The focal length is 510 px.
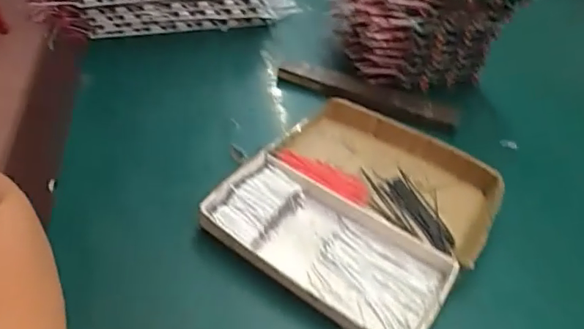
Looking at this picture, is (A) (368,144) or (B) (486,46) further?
(B) (486,46)

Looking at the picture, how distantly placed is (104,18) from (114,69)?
0.082 m

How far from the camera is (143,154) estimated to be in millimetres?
498

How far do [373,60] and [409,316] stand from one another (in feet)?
0.967

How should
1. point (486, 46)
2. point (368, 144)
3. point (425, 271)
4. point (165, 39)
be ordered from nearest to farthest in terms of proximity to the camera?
point (425, 271) → point (368, 144) → point (486, 46) → point (165, 39)

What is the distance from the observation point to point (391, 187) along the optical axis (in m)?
0.475

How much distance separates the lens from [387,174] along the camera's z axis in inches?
19.03

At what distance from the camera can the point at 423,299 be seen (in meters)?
0.399

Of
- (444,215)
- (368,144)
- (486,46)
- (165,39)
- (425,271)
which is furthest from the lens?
(165,39)

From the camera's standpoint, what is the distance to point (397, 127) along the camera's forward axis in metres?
0.509

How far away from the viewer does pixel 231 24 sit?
2.214 feet

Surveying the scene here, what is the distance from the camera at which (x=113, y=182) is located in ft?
1.580

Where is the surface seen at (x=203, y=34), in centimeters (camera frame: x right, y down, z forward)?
(-11.9, -17.4, 66.5)

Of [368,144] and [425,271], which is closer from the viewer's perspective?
[425,271]

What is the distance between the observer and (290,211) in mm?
445

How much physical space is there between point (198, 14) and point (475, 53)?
1.126 feet

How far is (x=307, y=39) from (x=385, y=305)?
15.39 inches

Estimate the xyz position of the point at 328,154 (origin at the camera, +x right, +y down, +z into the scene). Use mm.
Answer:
(35, -11, 501)

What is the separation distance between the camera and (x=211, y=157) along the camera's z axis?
49.5cm

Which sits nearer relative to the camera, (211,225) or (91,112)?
(211,225)

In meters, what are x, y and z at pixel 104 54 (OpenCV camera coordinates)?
(-0.234, -0.137, 0.615)

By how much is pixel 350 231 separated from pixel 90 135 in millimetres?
279

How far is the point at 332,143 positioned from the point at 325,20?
234 millimetres
